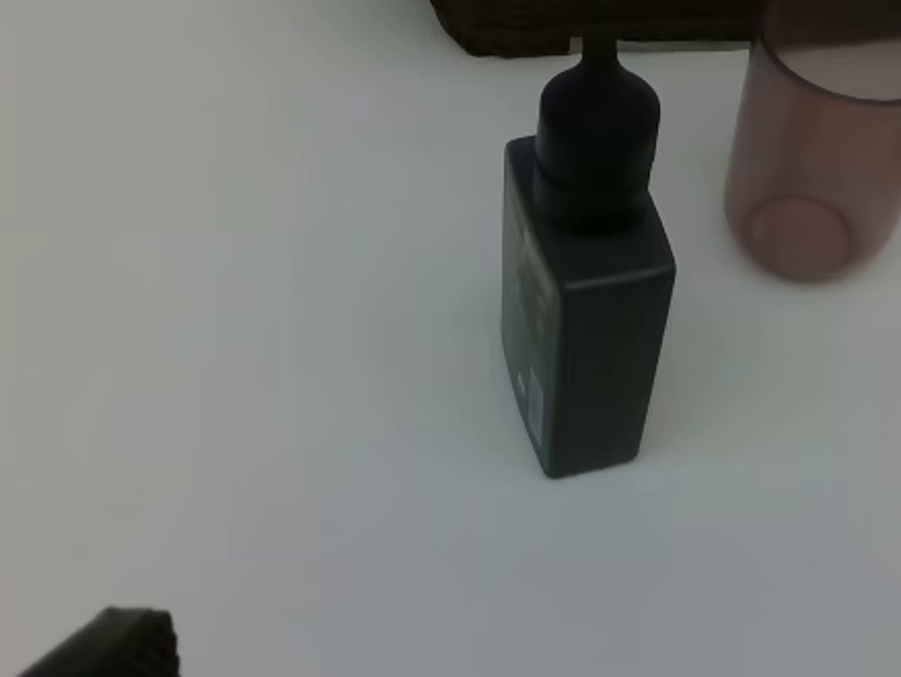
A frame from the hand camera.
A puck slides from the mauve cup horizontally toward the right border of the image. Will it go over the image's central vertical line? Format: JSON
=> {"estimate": "no"}
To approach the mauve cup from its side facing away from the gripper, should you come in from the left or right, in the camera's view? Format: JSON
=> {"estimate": "right"}
